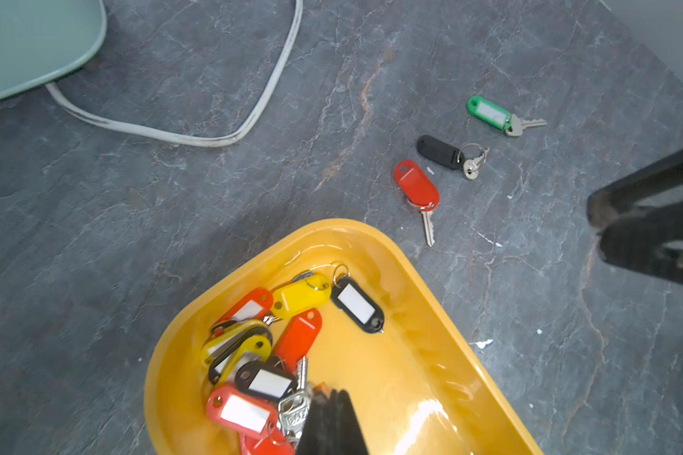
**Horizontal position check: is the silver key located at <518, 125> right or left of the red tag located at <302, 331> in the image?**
right

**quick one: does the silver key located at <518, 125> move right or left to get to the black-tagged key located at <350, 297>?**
left

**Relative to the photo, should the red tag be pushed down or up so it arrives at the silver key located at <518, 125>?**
up

